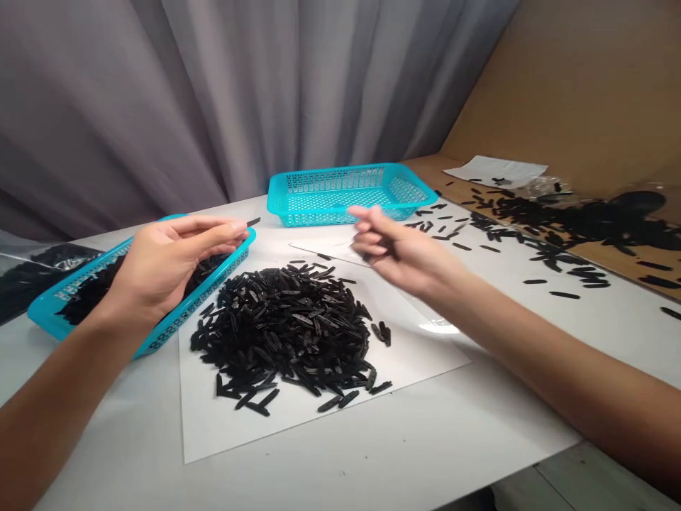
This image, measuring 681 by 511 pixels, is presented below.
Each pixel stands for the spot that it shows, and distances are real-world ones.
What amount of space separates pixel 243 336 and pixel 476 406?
0.751 ft

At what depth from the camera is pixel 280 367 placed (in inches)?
9.11

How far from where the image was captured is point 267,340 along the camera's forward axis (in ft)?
0.742

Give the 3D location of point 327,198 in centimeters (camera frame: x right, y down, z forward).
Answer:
(-3.1, -17.0, 50.4)

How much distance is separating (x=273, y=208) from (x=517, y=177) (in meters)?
0.485

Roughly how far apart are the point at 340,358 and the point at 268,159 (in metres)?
0.503

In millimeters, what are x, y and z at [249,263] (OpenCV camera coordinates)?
(-149, 19, 343)

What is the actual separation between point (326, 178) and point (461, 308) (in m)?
0.427

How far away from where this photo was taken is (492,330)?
22.5 centimetres

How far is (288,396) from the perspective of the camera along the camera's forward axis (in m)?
0.219

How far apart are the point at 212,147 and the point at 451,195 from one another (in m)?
0.483

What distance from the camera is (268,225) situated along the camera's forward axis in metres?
0.421

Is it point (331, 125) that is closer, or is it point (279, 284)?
point (279, 284)

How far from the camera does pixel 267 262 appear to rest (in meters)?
0.350

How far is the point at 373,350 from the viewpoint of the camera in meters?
0.269

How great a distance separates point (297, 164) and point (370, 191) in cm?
18.5

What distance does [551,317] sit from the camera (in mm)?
328

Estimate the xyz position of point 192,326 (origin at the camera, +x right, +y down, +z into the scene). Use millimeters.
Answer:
(-191, 127, 253)

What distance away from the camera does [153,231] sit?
0.144 m
